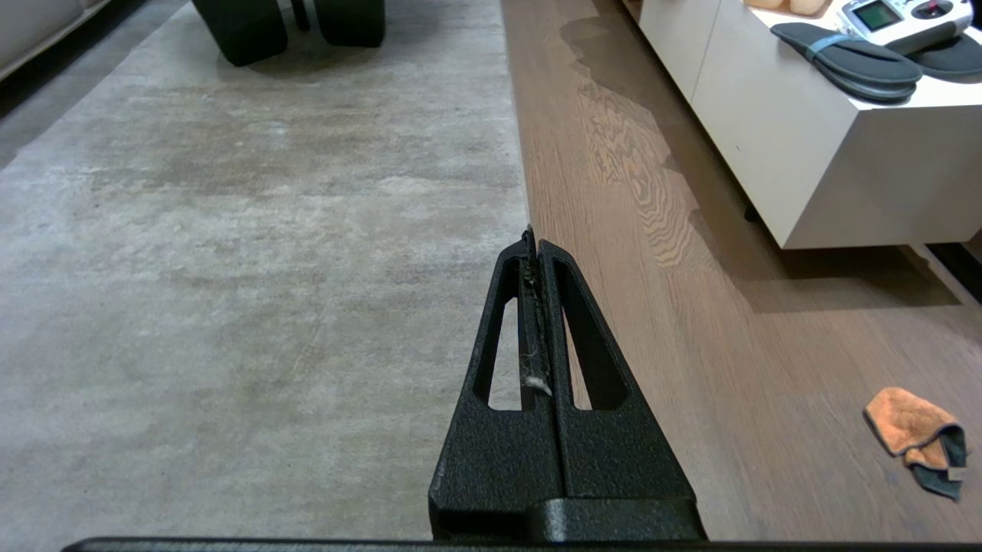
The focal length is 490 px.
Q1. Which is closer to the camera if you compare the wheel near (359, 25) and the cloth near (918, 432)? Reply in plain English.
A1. The cloth.

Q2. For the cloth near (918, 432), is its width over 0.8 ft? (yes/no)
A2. no

